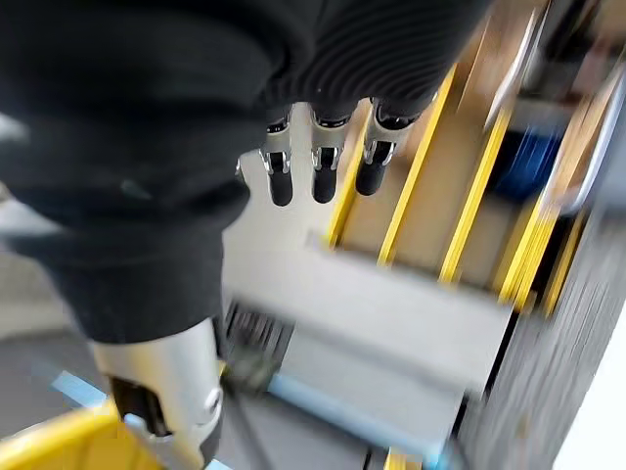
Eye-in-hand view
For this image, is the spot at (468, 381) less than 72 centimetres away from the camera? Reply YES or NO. NO
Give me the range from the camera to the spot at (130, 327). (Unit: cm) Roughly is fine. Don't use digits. six centimetres
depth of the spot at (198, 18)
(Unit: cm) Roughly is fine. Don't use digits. four centimetres
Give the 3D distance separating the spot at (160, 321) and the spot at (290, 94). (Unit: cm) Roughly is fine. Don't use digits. six centimetres
